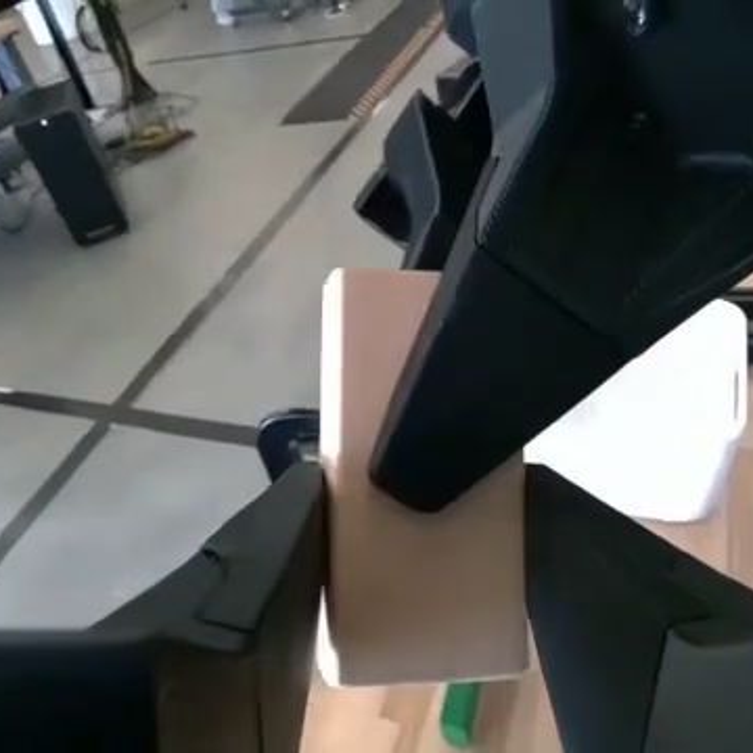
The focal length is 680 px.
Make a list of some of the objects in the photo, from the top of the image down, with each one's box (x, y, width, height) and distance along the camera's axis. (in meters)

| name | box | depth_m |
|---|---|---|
| dark floor mat | [282, 0, 161, 126] | 4.293 |
| black computer tower | [15, 109, 115, 138] | 3.060 |
| green object | [439, 682, 42, 67] | 0.359 |

